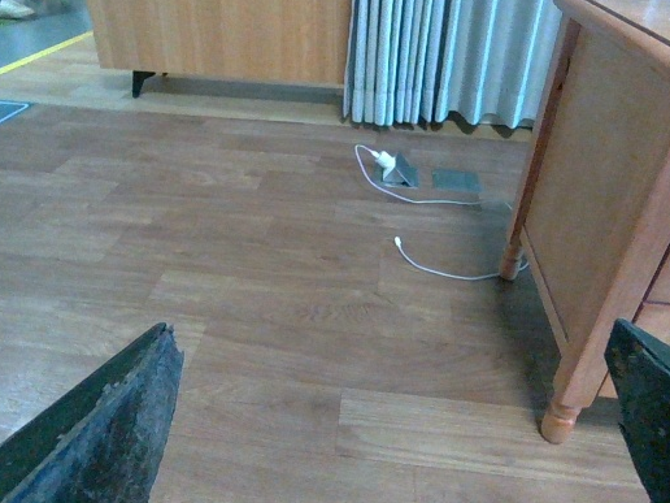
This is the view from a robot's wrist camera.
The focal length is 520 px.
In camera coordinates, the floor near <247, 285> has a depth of 989 mm.
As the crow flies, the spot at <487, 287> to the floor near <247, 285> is 464 mm.
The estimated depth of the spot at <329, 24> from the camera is 1591 mm.
